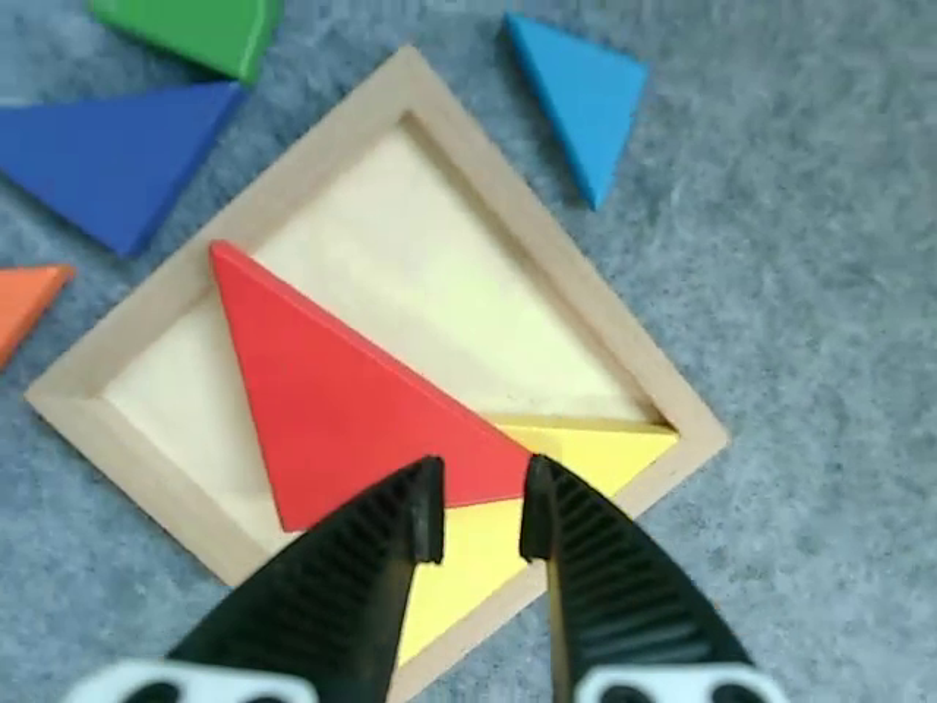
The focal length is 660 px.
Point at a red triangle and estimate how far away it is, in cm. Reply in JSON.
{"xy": [343, 413], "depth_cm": 15.1}
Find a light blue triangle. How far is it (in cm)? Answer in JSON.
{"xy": [587, 84], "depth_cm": 14.9}
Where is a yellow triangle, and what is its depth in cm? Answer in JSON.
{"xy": [606, 453], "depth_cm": 16.4}
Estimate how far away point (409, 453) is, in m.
0.153
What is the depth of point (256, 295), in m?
0.147
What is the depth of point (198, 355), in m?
0.159
